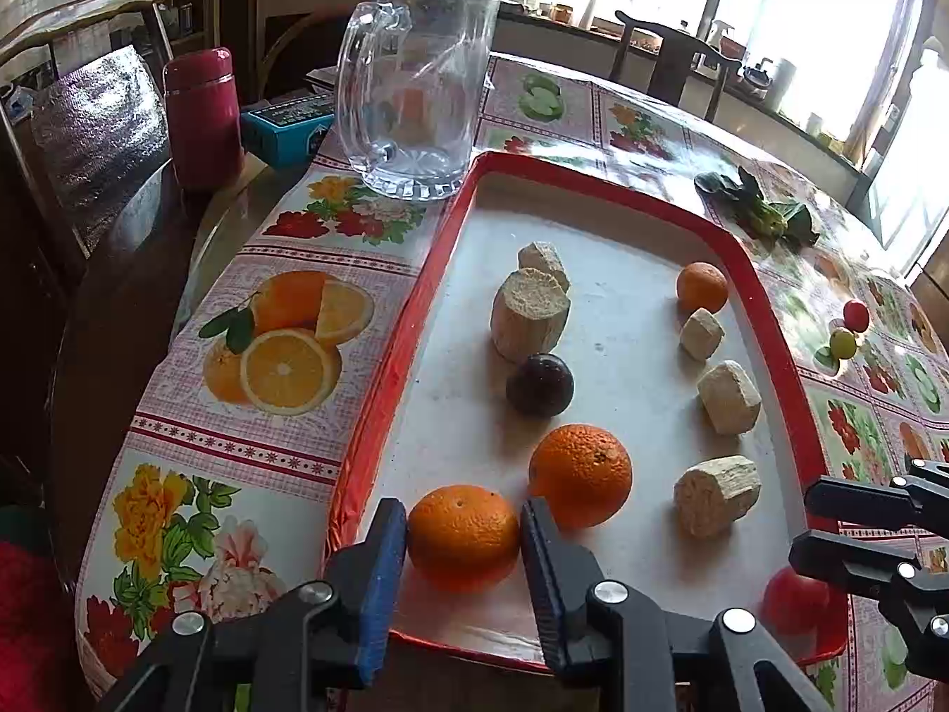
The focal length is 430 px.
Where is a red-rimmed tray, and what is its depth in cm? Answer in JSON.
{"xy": [613, 248], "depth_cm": 26.9}
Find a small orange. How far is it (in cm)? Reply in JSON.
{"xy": [462, 536], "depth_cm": 10.9}
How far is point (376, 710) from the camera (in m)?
0.109
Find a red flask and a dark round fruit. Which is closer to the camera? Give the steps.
Red flask: pixel (201, 117), depth ≈ 26.1 cm
Dark round fruit: pixel (540, 385), depth ≈ 16.4 cm
Compare the depths: 16.4 < 26.1
Closer to the camera: dark round fruit
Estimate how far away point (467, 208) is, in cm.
24.3
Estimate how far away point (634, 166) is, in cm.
36.4
